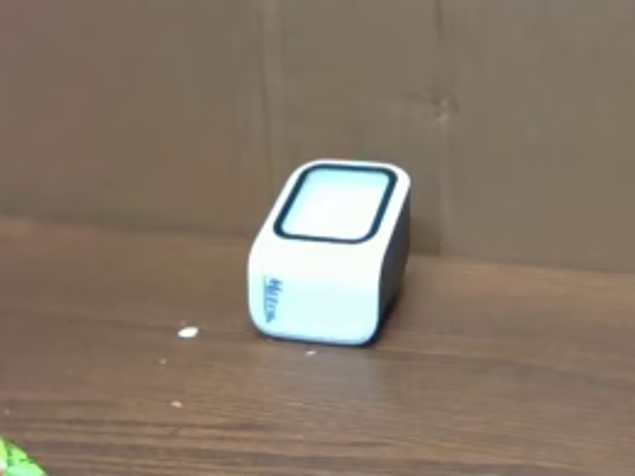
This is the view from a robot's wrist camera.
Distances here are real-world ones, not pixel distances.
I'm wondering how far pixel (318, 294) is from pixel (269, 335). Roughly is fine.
2in.
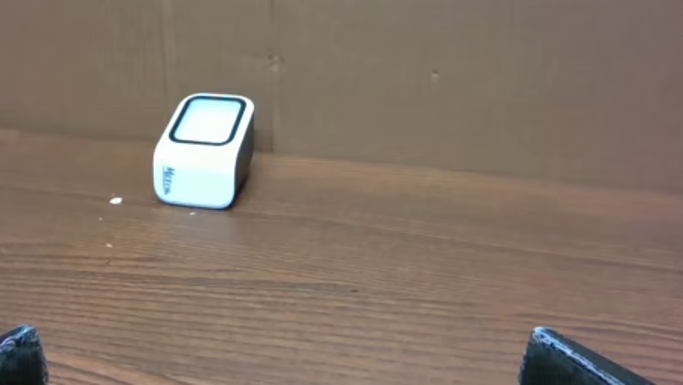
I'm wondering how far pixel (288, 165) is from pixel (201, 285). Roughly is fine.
10in.
